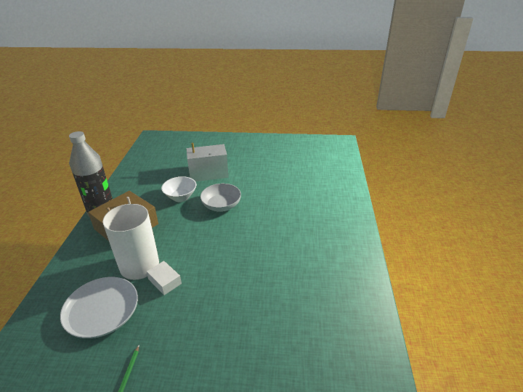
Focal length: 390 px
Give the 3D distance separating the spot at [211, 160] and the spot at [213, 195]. 101 mm.
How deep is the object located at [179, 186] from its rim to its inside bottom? 27 mm.
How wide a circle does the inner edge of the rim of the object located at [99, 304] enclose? 131 mm.
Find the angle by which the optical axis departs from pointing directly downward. 54 deg.
